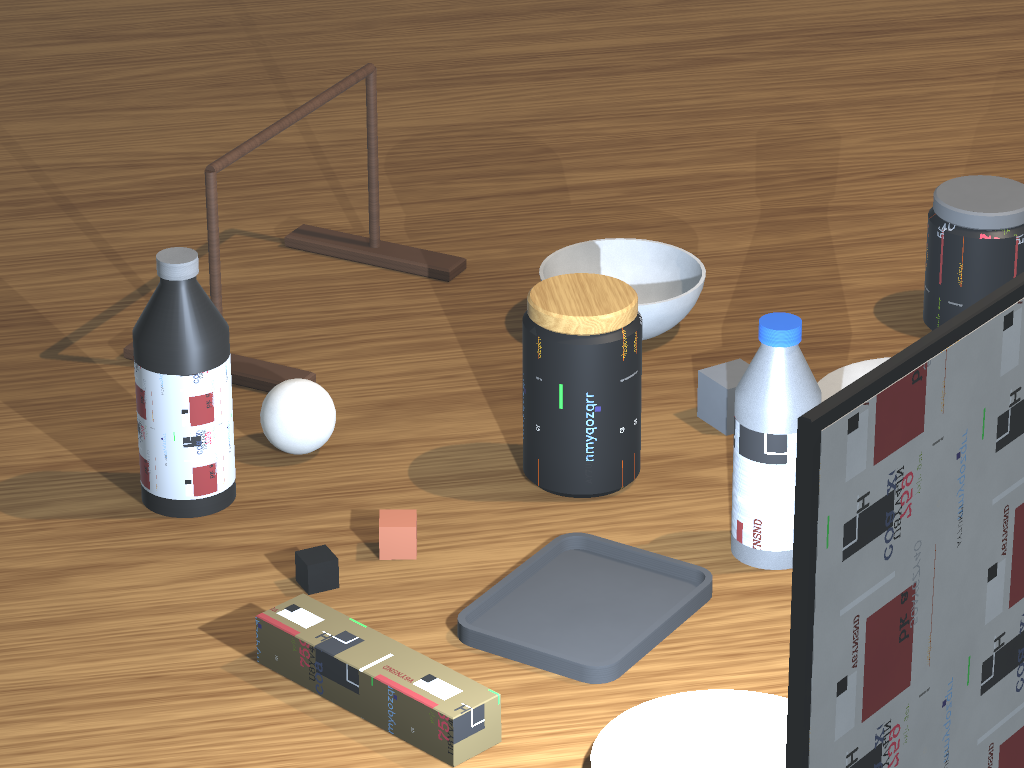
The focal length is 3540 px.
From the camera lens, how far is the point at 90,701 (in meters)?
2.351

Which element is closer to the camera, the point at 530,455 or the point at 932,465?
the point at 932,465

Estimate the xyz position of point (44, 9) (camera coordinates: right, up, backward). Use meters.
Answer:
(-0.470, 0.376, -3.559)

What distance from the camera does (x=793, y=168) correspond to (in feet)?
10.421

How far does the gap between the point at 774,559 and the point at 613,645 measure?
0.161 meters

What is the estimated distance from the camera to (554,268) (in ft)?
9.466

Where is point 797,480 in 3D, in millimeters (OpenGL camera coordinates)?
(139, -47, -1723)

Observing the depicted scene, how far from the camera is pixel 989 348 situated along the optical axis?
1835 millimetres

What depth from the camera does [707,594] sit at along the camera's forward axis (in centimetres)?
246.5

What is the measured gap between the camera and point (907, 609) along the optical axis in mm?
1839

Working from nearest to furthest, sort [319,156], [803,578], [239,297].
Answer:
[803,578] < [239,297] < [319,156]

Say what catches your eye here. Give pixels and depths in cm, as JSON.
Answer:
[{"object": "bottle", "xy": [769, 444], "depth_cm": 246.6}]

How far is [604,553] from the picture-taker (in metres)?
2.522

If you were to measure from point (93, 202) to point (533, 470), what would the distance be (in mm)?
668

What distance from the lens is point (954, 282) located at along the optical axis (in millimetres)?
2818

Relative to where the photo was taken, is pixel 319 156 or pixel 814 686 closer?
pixel 814 686

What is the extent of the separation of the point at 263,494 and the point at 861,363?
1.625 feet

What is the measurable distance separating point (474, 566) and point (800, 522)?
0.804 meters
